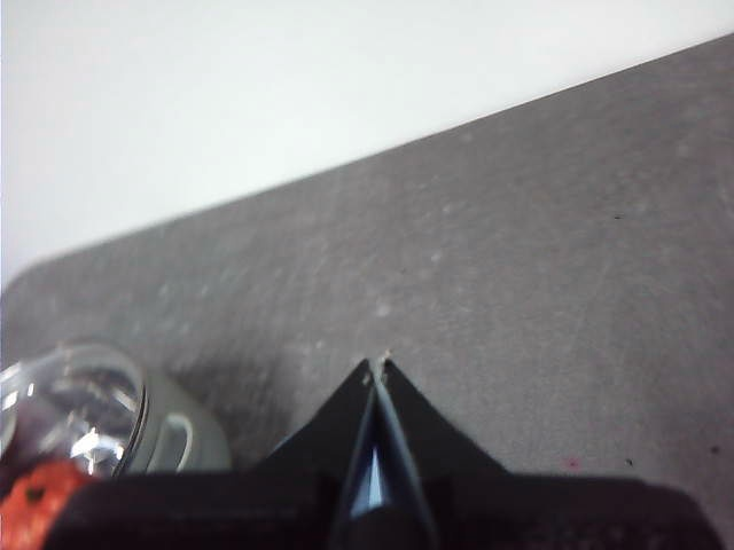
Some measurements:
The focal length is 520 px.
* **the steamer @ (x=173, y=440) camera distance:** 37.5 cm
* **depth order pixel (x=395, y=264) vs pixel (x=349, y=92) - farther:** Pixel (x=349, y=92)
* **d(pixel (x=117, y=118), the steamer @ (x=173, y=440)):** 60.7 cm
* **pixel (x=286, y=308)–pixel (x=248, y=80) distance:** 35.4 cm
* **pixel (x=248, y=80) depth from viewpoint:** 74.5 cm
